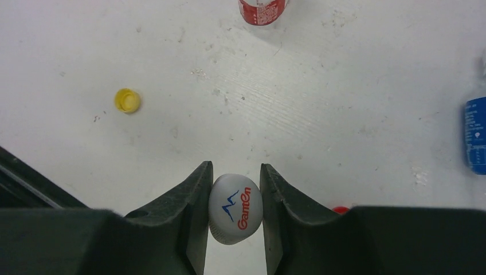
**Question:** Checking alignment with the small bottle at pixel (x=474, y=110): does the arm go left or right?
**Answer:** Hmm, right.

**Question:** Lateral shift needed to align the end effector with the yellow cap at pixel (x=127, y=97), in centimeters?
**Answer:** Something like 14.3 cm left.

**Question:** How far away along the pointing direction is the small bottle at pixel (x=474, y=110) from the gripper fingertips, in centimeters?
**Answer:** Estimated 8.2 cm.

